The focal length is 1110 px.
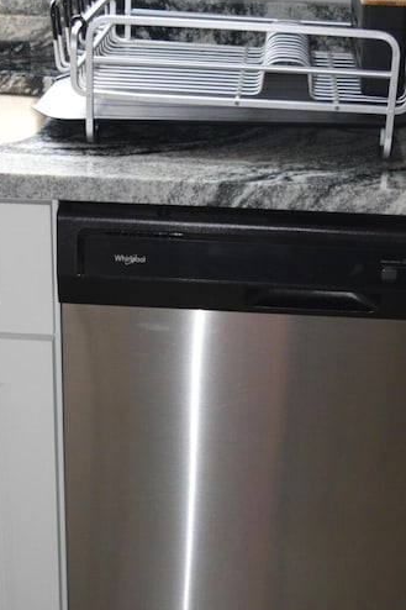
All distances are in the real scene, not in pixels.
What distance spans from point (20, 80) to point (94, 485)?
68 cm

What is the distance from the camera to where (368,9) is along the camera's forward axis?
1.41 metres

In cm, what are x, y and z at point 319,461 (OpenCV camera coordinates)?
(15, 20, 140)

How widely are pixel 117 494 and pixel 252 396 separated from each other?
0.23 metres

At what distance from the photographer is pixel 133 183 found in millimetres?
1272

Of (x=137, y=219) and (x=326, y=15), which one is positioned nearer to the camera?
(x=137, y=219)

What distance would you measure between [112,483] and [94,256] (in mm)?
312

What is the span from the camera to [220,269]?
1.30 meters

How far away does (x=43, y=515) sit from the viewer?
147 centimetres

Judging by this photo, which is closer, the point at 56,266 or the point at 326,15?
the point at 56,266

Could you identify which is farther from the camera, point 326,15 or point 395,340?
point 326,15

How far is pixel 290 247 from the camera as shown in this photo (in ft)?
4.25

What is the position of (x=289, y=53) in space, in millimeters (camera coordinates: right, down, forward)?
(123, -356, 1577)

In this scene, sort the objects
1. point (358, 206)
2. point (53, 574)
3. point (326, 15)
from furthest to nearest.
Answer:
point (326, 15)
point (53, 574)
point (358, 206)

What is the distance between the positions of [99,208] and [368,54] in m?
0.45

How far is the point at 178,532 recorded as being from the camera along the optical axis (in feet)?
4.76

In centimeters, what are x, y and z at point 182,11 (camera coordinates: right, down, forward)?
(-3, -48, 184)

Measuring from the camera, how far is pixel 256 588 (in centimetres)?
148

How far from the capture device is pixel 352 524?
1.43 m

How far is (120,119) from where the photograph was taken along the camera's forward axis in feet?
4.54

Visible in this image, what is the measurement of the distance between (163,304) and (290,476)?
0.93 ft

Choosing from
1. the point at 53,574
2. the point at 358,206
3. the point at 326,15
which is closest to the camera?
the point at 358,206

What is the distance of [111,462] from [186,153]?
1.32 feet
